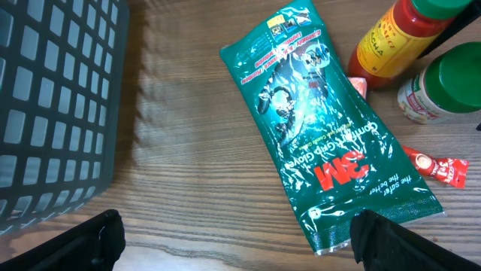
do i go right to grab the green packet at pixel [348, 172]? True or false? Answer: True
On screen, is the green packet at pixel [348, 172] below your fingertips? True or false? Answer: False
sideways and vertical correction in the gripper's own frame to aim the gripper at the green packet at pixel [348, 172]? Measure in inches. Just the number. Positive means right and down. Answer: [4.7, 3.3]
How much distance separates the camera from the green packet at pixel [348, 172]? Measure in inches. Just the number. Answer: 10.7
